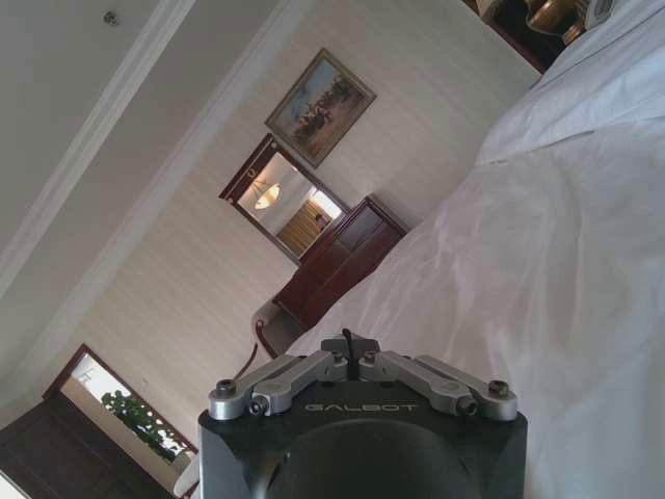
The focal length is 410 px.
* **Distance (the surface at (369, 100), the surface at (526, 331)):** 3.4 metres
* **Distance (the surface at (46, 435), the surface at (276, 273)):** 3.1 metres
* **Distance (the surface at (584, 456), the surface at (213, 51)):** 3.5 metres
